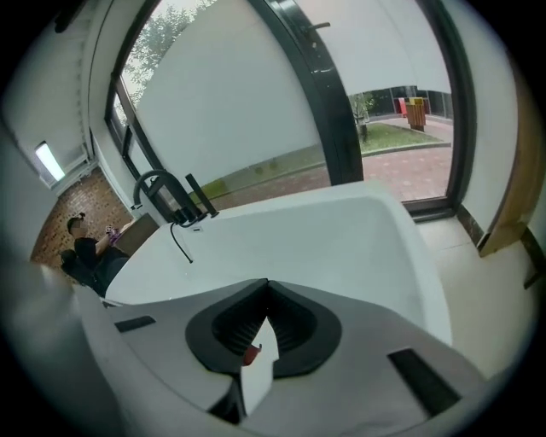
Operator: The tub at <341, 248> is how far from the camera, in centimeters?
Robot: Approx. 31.1 cm.
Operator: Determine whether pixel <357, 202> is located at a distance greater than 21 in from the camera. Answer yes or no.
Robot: No.
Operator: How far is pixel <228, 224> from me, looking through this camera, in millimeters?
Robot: Approx. 452 mm.
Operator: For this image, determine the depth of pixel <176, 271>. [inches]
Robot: Approx. 34.2 in.
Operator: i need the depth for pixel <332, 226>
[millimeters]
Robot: Approx. 296 mm.
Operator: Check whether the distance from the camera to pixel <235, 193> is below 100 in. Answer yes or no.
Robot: Yes.
